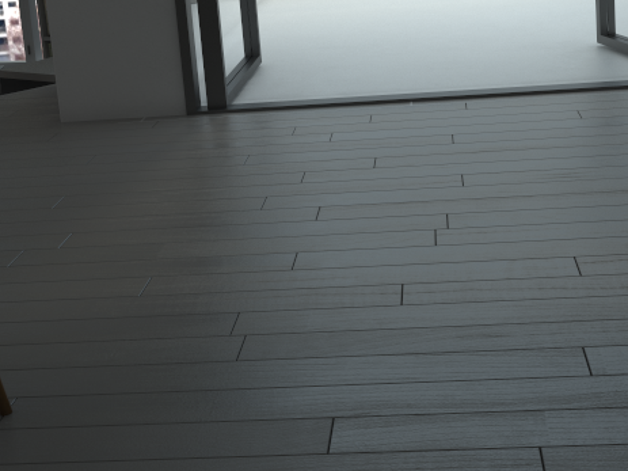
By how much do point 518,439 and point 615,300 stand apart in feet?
2.13

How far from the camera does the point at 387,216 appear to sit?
330 cm

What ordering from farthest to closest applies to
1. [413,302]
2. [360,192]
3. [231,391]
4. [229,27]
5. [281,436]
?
[229,27]
[360,192]
[413,302]
[231,391]
[281,436]

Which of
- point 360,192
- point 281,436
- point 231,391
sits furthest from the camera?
point 360,192

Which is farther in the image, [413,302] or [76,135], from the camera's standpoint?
[76,135]

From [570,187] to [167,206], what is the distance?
1172 millimetres

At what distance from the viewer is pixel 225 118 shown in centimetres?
470

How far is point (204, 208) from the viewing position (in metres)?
3.52

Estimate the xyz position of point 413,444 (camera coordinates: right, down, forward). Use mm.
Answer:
(167, 347, 2072)

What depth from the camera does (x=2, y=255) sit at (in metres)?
3.25

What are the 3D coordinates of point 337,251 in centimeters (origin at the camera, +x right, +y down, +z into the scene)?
(6, 4, 305)

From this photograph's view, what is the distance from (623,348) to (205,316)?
907mm

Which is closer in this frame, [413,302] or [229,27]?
[413,302]

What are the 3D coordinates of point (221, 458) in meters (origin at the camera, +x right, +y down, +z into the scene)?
(-0.15, 0.37, 2.08)

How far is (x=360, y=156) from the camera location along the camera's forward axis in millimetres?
3954

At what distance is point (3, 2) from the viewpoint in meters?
28.3

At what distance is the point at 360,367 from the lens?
2383mm

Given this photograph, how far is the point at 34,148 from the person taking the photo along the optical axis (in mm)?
4464

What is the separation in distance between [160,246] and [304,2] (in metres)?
5.25

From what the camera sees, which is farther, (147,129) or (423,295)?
(147,129)

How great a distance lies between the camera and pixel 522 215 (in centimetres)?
321

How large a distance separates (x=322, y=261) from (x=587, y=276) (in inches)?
25.6

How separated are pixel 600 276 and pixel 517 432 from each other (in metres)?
0.76
